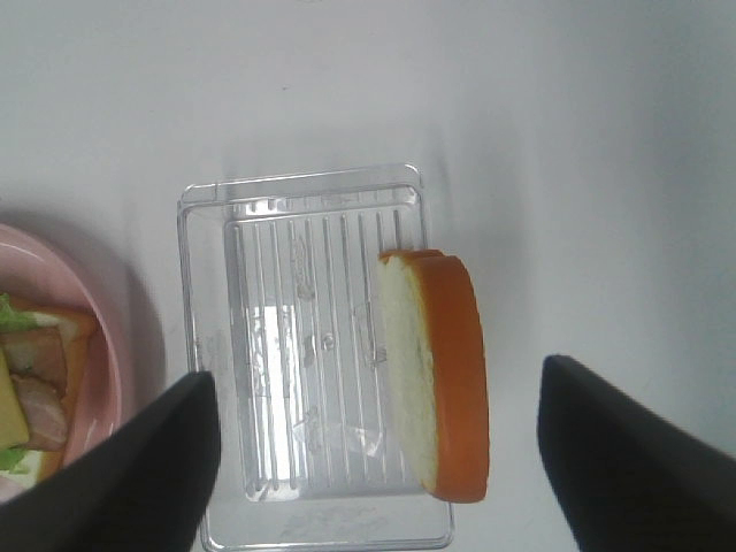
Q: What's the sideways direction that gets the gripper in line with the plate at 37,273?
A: Left
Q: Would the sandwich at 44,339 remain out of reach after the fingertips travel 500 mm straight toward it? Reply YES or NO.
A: NO
